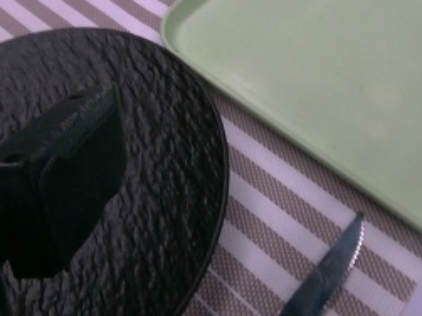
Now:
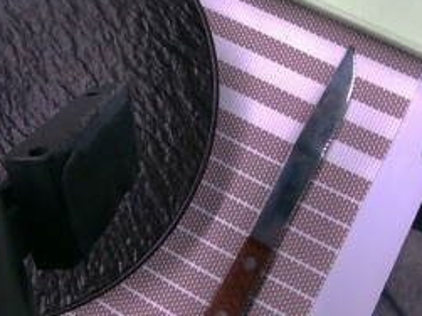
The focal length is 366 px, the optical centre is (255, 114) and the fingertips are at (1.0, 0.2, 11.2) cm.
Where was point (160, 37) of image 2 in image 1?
[181, 161]
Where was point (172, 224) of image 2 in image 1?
out of view
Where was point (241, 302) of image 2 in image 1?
out of view
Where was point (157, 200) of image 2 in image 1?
out of view
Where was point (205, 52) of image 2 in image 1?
[219, 185]
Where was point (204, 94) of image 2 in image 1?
[207, 226]
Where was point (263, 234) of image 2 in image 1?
out of view
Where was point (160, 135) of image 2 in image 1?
[152, 257]
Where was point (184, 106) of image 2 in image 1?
[184, 233]
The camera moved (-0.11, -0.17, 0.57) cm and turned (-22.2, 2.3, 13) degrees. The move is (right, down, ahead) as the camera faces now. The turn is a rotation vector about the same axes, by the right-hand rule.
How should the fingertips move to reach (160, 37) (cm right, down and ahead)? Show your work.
Same point in image 1: (181, 161)
Lens distortion: small
With the camera's turn undone = (181, 161) rotated by (22.2, -2.3, -13) degrees = (160, 36)
Disparity in y = 36 - 37 = -1 px, too small to triangulate
Depth: about 18.1 cm
Right of the camera = (x - centre x) * depth / focal length = (160 - 255) * 18.1 / 366 = -4.7 cm
Down from the camera = (y - centre y) * depth / focal length = (37 - 114) * 18.1 / 366 = -3.8 cm
From the fingertips = (right, down, depth) - fingertips = (-4.7, -3.8, 18.1) - (1.0, 0.2, 11.2) = (-5.7, -4.0, 6.9) cm
Is that point where the fingertips would close? no
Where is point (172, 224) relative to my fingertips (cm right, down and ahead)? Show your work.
Same point in image 1: out of view, so can't triangulate
Depth: about 16.1 cm
Right of the camera = (x - centre x) * depth / focal length = (172 - 255) * 16.1 / 366 = -3.7 cm
Down from the camera = (y - centre y) * depth / focal length = (224 - 114) * 16.1 / 366 = 4.8 cm
From the fingertips = (right, down, depth) - fingertips = (-3.7, 4.8, 16.1) - (1.0, 0.2, 11.2) = (-4.7, 4.6, 4.9) cm
Is that point where the fingertips would close? no
